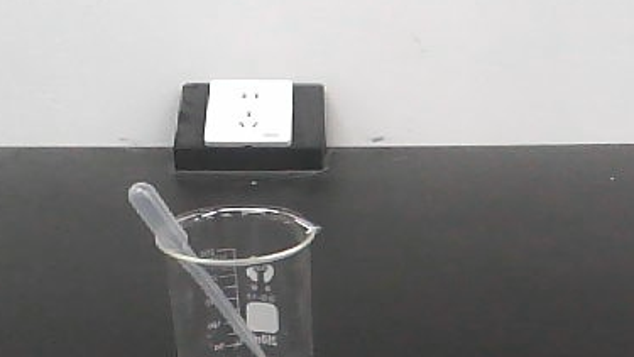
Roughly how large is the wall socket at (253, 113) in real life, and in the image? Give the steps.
Physical size: about 8.5 cm
Endpoints: (207, 113), (291, 113)
Size in pixels = 291 - 207 = 84 px
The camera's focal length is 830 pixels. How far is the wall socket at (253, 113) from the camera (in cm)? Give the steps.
Distance from the camera = focal length * physical size / size in pixels = 830 * 8.5 / 84 = 84.0 cm
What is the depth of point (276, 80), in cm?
88.6
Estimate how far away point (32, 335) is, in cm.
51.2
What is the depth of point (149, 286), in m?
0.577
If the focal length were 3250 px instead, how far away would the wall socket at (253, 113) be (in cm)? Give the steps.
Distance from the camera = focal length * physical size / size in pixels = 3250 * 8.5 / 84 = 328.9 cm
